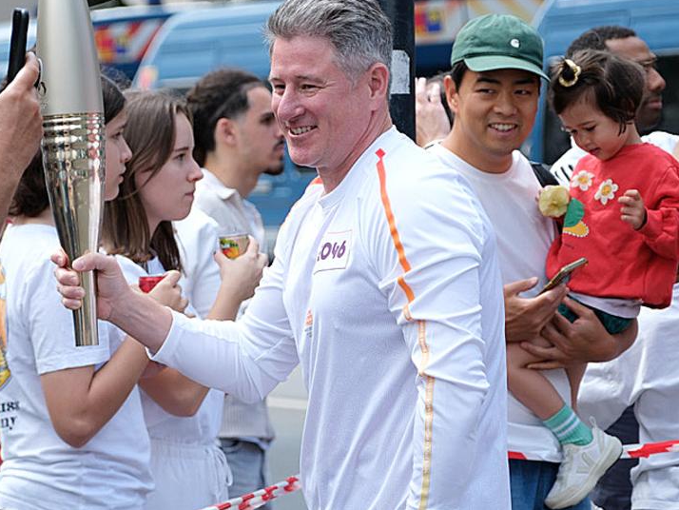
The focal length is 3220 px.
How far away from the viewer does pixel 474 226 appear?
20.1ft

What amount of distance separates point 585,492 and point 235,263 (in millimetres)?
1273

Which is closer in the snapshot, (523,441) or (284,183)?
(523,441)

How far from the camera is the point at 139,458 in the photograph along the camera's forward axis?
815 centimetres

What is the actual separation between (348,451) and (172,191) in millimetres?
2714

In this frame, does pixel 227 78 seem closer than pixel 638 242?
No

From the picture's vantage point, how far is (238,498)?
30.1 ft

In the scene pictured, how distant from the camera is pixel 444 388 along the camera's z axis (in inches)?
230

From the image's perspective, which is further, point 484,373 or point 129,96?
point 129,96

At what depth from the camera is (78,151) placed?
586 centimetres

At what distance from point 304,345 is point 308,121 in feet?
1.47

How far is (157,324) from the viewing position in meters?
7.02

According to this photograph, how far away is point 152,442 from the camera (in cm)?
876

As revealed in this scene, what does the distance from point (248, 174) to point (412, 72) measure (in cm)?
291

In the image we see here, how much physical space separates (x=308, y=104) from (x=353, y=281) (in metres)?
0.41

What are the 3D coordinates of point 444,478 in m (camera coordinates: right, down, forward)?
(0.19, 0.40, 5.81)

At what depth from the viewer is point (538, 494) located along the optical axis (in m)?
7.97

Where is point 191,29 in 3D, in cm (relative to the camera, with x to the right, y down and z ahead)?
(-143, -217, 3103)

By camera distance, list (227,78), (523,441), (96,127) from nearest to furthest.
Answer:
(96,127) → (523,441) → (227,78)

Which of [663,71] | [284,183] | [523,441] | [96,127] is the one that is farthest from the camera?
[284,183]

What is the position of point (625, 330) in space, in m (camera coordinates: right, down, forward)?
(0.75, 0.20, 8.42)

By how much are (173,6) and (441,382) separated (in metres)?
30.6

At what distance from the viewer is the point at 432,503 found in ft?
19.0
